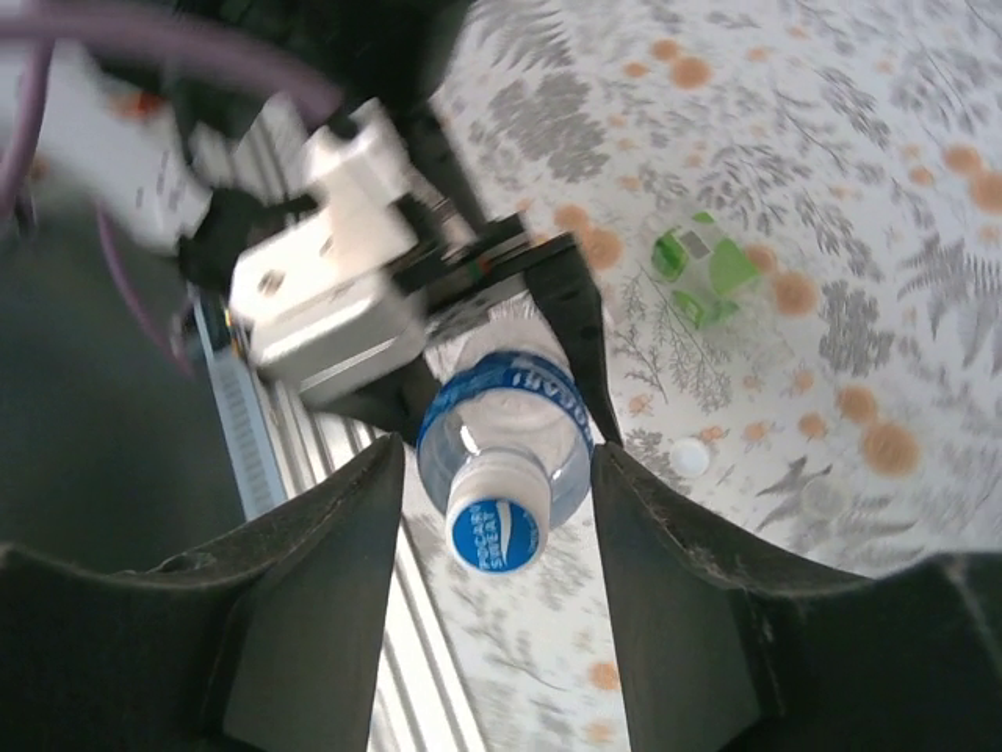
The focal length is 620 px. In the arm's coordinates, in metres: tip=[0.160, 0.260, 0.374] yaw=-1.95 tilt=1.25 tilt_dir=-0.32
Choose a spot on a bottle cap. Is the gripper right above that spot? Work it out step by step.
Bottle cap: at (500, 525)
Where the gripper would land: (515, 476)
Gap right in the picture ~ -0.004 m
Gap up in the picture ~ -0.014 m
Picture right, in the arm's axes = (cos(yaw), sin(yaw)) = (cos(-1.95), sin(-1.95)) = (-0.370, -0.929)
Picture up, in the arm's axes = (-sin(yaw), cos(yaw)) = (0.929, -0.370)
Move = gap right * picture right + gap up * picture up = -0.004 * (-0.370, -0.929) + (-0.014) * (0.929, -0.370) = (-0.012, 0.009) m
Target = tip + move = (0.160, 0.260) + (-0.012, 0.009) = (0.148, 0.269) m
Distance to move = sqrt((-0.012)**2 + 0.009**2) = 0.015 m
Lined up (within 0.02 m)? 0.015 < 0.02, so yes
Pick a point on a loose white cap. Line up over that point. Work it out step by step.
Loose white cap: at (689, 458)
Where the gripper would land: (515, 476)
Gap right in the picture ~ 0.087 m
Gap up in the picture ~ 0.081 m
Picture right, in the arm's axes = (cos(yaw), sin(yaw)) = (cos(-1.95), sin(-1.95)) = (-0.370, -0.929)
Picture up, in the arm's axes = (-sin(yaw), cos(yaw)) = (0.929, -0.370)
Move = gap right * picture right + gap up * picture up = 0.087 * (-0.370, -0.929) + 0.081 * (0.929, -0.370) = (0.043, -0.111) m
Target = tip + move = (0.160, 0.260) + (0.043, -0.111) = (0.203, 0.149) m
Distance to move = sqrt(0.043**2 + (-0.111)**2) = 0.119 m
Lined up before the move (within 0.02 m)? 0.119 >= 0.02, so no
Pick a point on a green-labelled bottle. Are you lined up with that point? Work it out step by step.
Green-labelled bottle: at (700, 265)
Where the gripper would land: (515, 476)
Gap right in the picture ~ 0.104 m
Gap up in the picture ~ 0.221 m
Picture right, in the arm's axes = (cos(yaw), sin(yaw)) = (cos(-1.95), sin(-1.95)) = (-0.370, -0.929)
Picture up, in the arm's axes = (-sin(yaw), cos(yaw)) = (0.929, -0.370)
Move = gap right * picture right + gap up * picture up = 0.104 * (-0.370, -0.929) + 0.221 * (0.929, -0.370) = (0.167, -0.178) m
Target = tip + move = (0.160, 0.260) + (0.167, -0.178) = (0.327, 0.082) m
Distance to move = sqrt(0.167**2 + (-0.178)**2) = 0.244 m
Lined up (within 0.02 m)? 0.244 >= 0.02, so no
